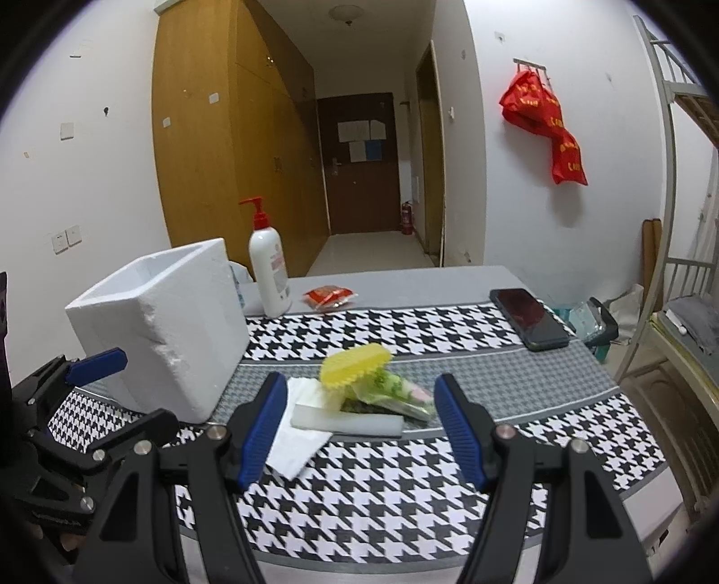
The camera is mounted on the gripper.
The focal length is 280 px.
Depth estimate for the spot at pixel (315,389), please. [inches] Approximately 11.4 in
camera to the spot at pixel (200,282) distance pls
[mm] Approximately 266 mm
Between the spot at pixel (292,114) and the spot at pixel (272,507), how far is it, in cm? Approximately 284.3 cm
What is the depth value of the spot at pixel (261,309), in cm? Approximately 48.2 cm
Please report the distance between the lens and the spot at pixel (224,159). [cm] Approximately 119.9 cm
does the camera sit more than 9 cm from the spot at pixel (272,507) Yes
